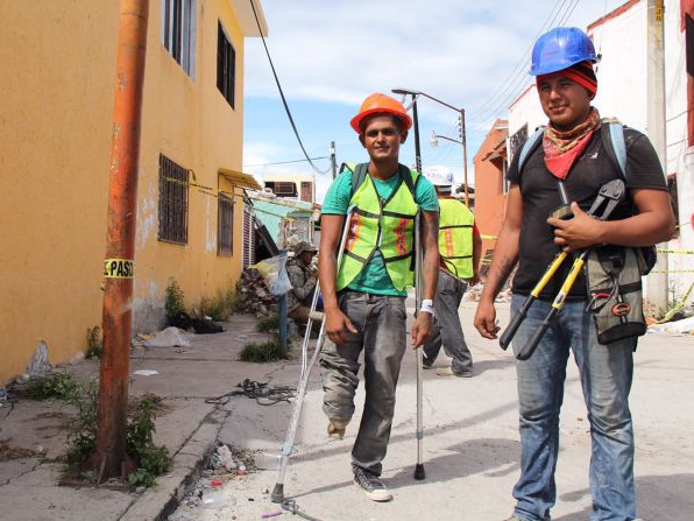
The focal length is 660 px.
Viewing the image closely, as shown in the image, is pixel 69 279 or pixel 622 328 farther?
pixel 69 279

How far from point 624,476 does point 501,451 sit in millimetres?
1904

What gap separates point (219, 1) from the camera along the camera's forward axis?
13.6 meters

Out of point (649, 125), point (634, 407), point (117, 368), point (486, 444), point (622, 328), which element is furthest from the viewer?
point (649, 125)

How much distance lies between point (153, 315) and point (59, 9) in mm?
4411

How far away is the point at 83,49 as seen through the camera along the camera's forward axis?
6.60 m

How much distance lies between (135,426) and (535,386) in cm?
200

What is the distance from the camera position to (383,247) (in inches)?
138

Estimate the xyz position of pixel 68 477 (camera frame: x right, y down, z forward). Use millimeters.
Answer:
(-1369, 1064, 3243)

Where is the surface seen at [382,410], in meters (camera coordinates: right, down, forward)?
(0.19, 0.79, 3.48)

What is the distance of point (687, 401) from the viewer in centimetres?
575

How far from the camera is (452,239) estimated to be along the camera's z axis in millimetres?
6958

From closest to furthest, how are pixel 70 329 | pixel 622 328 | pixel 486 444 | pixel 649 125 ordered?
pixel 622 328 → pixel 486 444 → pixel 70 329 → pixel 649 125

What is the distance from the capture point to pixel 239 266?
54.8ft

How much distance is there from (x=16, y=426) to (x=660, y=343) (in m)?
8.68

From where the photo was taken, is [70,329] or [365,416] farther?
[70,329]

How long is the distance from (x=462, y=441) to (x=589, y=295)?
2.32 meters

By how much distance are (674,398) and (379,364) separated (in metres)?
3.72

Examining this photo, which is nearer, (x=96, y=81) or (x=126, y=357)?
(x=126, y=357)

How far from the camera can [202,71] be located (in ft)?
39.6

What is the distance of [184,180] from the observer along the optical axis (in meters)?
11.0

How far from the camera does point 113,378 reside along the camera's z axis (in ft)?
10.6

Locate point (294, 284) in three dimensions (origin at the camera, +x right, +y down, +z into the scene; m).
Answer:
(-0.74, 0.34, 9.26)
